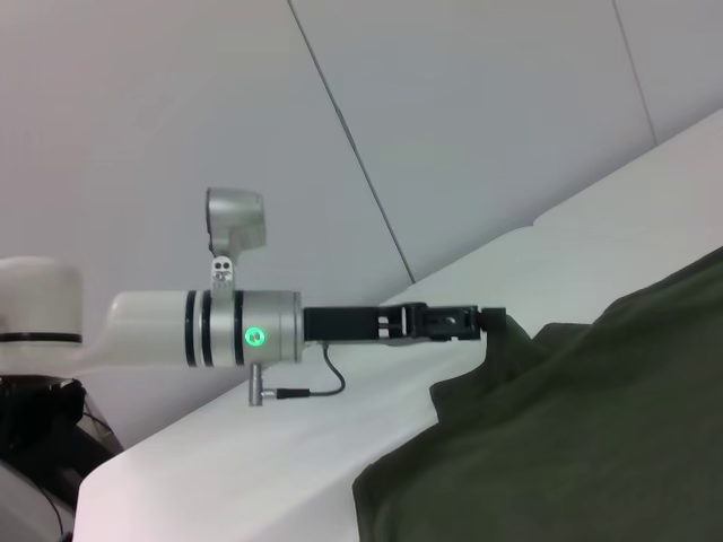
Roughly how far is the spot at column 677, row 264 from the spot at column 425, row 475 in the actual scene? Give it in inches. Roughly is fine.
I get 12 in.
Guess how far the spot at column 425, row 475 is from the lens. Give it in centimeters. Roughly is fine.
47 cm, roughly.
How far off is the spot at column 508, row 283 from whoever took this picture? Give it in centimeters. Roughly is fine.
72 cm.
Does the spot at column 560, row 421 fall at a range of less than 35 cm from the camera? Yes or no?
no
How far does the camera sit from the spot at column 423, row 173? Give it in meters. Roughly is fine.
Approximately 0.83 m.
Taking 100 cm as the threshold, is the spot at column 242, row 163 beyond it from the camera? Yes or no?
no
